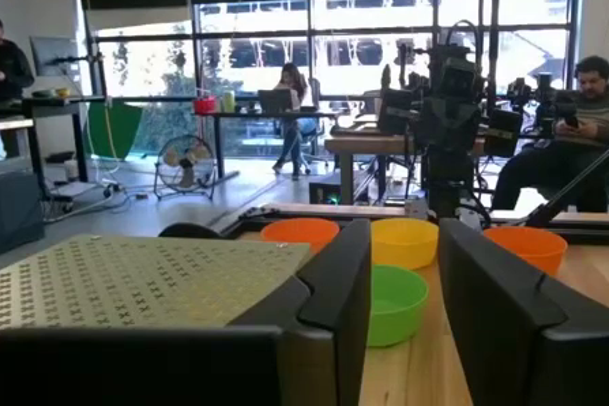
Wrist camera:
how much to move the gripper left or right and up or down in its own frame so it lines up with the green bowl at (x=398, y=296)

right: 2.6 cm, down: 27.0 cm

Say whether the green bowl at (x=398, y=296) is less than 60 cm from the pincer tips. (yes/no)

yes

